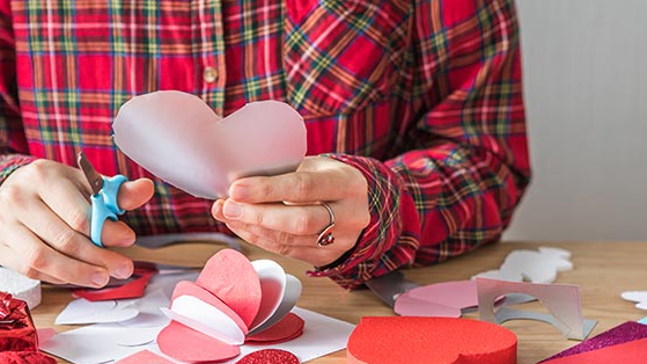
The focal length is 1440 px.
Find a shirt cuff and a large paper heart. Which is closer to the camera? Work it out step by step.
Shirt cuff: pixel (380, 228), depth ≈ 114.1 cm
Large paper heart: pixel (207, 142), depth ≈ 101.4 cm
Depths: 101.4 < 114.1
Answer: large paper heart
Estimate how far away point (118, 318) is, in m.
1.091
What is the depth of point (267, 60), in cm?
136.0
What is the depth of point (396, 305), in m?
1.122
